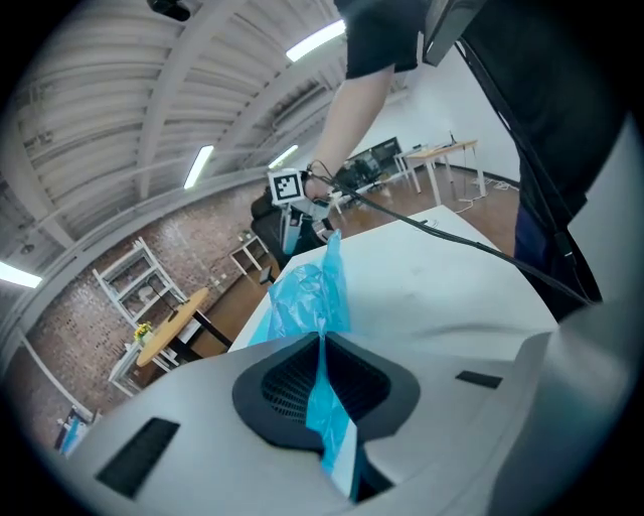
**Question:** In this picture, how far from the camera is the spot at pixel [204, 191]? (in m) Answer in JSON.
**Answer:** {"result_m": 3.434}

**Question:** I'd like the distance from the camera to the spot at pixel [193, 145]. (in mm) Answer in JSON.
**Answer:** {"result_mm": 2051}

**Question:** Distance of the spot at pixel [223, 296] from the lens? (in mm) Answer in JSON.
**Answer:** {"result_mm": 3269}

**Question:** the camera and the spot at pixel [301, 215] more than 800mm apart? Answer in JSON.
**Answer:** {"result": false}

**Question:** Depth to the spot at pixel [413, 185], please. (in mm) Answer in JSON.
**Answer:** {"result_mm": 3081}

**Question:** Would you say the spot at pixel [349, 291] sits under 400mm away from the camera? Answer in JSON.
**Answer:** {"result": true}

